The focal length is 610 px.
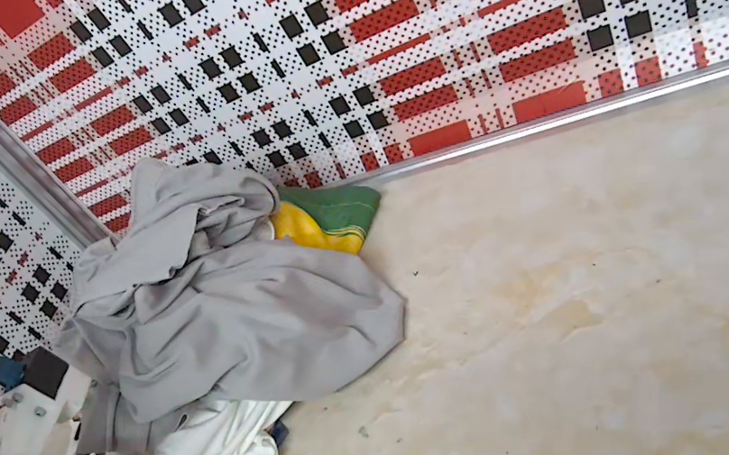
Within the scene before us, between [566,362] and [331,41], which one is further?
[331,41]

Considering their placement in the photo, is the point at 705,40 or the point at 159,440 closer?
the point at 159,440

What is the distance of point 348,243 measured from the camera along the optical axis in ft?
1.96

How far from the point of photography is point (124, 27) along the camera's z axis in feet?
2.10

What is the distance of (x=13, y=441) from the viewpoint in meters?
0.38

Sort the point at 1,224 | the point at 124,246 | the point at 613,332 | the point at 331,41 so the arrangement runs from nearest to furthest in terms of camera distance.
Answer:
the point at 613,332 < the point at 124,246 < the point at 331,41 < the point at 1,224

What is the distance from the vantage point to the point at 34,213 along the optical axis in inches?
31.95

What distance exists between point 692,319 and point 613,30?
28.4 cm

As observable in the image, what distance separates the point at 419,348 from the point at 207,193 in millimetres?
220

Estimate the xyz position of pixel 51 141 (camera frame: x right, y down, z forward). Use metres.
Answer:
(-0.423, -0.109, 0.772)

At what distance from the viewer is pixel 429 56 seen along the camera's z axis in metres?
0.63

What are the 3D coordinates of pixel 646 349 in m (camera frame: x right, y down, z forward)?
(0.175, 0.074, 0.412)

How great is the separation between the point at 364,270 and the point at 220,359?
0.485 ft

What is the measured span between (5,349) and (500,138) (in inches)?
25.84

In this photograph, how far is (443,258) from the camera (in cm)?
54.9

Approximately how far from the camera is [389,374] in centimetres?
48.6

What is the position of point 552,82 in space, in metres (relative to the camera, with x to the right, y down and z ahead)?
(0.177, -0.130, 0.635)

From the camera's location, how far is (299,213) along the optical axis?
610 mm

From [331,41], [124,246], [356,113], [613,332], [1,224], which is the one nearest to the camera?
[613,332]

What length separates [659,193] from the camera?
490mm

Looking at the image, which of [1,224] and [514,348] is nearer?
[514,348]

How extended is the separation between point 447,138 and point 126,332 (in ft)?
1.31

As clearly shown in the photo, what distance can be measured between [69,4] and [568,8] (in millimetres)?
498
